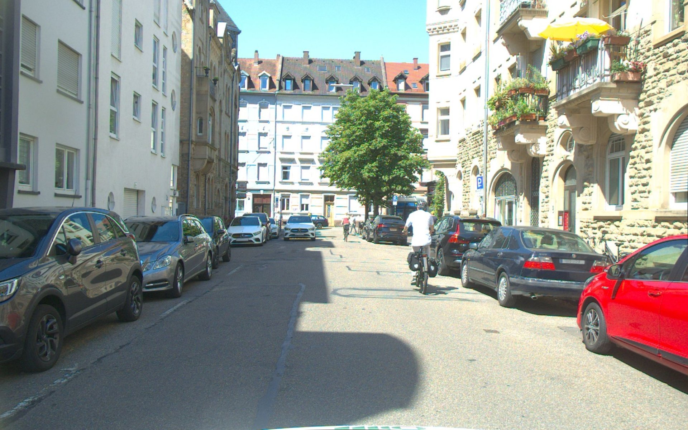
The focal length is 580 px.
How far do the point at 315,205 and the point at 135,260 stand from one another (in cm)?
6340

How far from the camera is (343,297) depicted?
10.6 m

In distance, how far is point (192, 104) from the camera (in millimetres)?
33602

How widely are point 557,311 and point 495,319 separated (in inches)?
69.4

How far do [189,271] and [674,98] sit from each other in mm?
10816

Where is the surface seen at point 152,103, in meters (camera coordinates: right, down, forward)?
(-8.70, -4.56, 25.55)

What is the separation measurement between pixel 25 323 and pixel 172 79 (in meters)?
25.3

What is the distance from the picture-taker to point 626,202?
14.4 metres

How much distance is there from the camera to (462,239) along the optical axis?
1511cm

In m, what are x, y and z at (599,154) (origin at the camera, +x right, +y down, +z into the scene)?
(6.84, -1.47, 15.82)

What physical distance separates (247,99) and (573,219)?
2287 inches

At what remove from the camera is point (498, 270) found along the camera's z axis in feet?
35.7

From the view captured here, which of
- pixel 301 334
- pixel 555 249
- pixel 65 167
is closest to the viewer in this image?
pixel 301 334

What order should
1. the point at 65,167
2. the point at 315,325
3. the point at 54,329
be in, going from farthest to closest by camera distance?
the point at 65,167, the point at 315,325, the point at 54,329

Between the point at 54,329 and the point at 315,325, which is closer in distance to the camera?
the point at 54,329

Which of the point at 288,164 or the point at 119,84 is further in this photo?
the point at 288,164

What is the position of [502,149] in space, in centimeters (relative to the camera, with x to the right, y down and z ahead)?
(572, -221, 2168)

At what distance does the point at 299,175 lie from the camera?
234 feet

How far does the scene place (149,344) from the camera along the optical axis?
6.84 m

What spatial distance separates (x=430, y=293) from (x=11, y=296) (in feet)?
26.3

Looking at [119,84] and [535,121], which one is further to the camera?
[119,84]

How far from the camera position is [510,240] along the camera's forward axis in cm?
1078

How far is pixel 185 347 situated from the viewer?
665 centimetres
